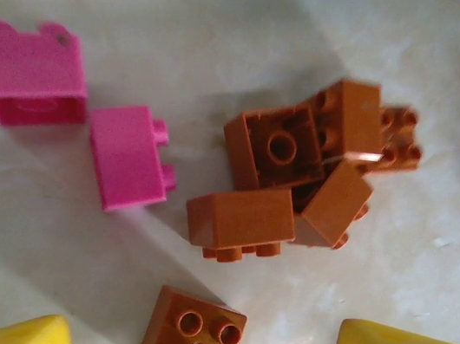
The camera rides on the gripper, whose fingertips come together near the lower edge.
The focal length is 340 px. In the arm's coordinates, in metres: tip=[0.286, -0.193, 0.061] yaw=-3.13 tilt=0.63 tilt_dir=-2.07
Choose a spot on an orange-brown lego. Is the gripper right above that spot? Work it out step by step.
Orange-brown lego: at (193, 337)
Where the gripper would land: (175, 313)
Error right in the image ≈ 0.006 m
Error up in the image ≈ -0.009 m
Image right, in the arm's axes = (cos(yaw), sin(yaw)) = (cos(-3.13), sin(-3.13)) = (-1.000, -0.012)
Image up, in the arm's axes = (-sin(yaw), cos(yaw)) = (0.012, -1.000)
Move = error right × image right + error up × image up = 0.006 × (-1.000, -0.012) + (-0.009) × (0.012, -1.000) = (-0.006, 0.009) m
Target = tip + move = (0.286, -0.193) + (-0.006, 0.009) = (0.280, -0.184) m
Distance to move = √((-0.006)² + 0.009²) = 0.011 m
Lined up (within 0.02 m)? 0.011 < 0.02, so yes
